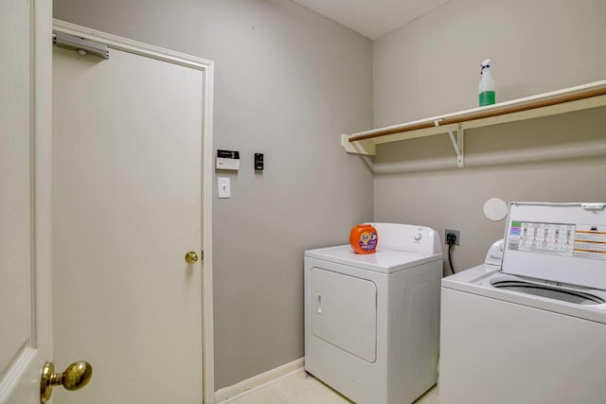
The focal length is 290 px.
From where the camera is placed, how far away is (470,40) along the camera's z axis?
6.81ft

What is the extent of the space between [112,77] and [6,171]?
129cm

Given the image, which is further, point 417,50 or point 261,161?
point 417,50

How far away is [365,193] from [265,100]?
120 cm

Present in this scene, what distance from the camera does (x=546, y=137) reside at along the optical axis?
177cm

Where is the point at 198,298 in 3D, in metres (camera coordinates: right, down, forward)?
(-0.62, 0.58, 1.75)

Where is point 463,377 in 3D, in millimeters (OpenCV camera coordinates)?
(737, 804, 1352)

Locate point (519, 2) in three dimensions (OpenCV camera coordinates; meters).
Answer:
(1.35, -1.25, 1.84)

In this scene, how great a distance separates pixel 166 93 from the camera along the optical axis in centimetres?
163

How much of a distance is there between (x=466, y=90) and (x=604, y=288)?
143cm

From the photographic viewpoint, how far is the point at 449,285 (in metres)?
1.41

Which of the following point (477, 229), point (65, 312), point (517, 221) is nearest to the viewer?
point (65, 312)

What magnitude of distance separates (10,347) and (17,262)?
0.13m

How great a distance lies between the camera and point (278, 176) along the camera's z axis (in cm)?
210

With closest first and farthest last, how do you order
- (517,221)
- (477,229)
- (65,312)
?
1. (65,312)
2. (517,221)
3. (477,229)

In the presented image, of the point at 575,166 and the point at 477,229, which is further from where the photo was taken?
the point at 477,229

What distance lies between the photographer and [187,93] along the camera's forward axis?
1702 mm

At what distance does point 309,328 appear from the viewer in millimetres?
2141

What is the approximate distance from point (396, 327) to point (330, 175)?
1221 mm

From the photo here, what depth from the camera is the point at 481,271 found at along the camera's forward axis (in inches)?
64.2

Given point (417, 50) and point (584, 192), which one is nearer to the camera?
point (584, 192)

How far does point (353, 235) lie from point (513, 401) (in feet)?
3.79

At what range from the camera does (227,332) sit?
1873mm
